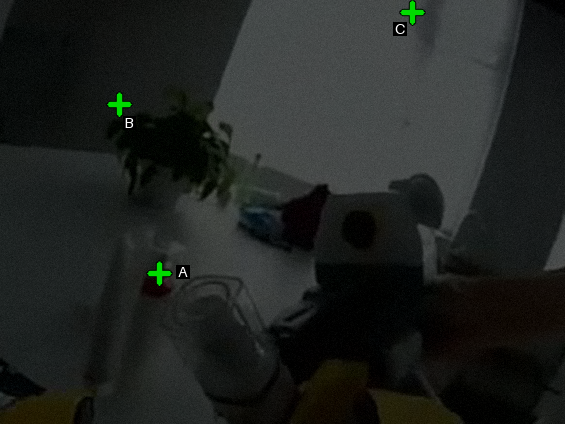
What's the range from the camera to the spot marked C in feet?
7.9 ft.
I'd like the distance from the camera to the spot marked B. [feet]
9.3 ft.
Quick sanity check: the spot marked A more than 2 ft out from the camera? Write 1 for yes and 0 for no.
0
